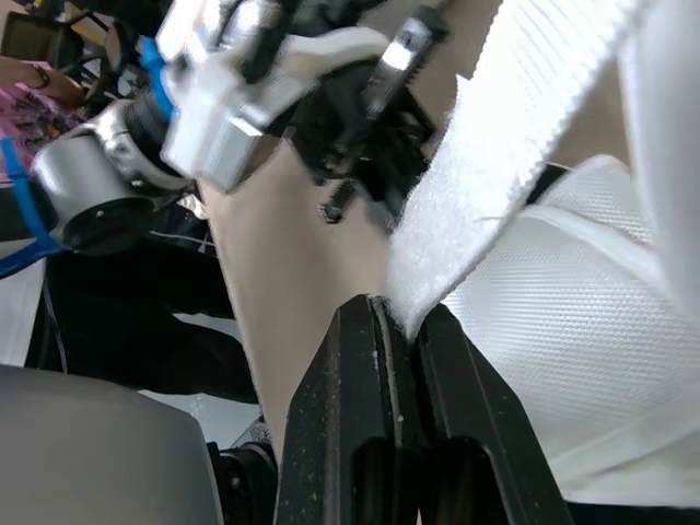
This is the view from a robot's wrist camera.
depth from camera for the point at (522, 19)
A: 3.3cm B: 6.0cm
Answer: B
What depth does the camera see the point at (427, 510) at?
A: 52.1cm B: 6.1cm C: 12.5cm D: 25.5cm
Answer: B
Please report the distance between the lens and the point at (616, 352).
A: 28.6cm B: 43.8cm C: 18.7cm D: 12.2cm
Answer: D
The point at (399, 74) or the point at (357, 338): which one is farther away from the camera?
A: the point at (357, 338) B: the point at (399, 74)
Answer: B
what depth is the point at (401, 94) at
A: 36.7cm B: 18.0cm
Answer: B
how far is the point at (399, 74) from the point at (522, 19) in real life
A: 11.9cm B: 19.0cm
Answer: A
